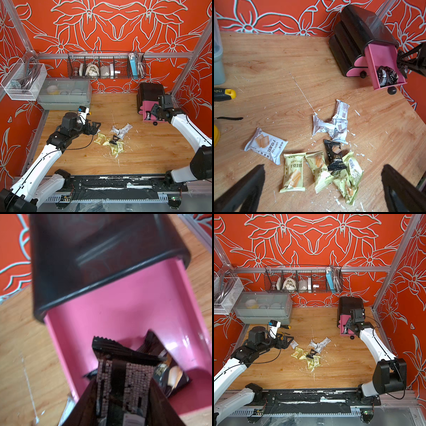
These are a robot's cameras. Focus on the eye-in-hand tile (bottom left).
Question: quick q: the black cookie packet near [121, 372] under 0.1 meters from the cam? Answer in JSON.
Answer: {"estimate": true}

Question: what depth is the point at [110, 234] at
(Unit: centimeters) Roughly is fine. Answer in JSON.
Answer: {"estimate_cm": 14}

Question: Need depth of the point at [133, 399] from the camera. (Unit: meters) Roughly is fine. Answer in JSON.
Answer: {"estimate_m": 0.08}

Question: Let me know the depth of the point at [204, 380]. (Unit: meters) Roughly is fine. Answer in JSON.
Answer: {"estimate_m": 0.13}

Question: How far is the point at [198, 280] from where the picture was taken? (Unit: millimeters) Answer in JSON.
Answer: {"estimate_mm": 254}

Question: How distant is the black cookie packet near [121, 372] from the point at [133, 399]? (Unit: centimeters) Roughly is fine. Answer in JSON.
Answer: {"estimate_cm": 2}

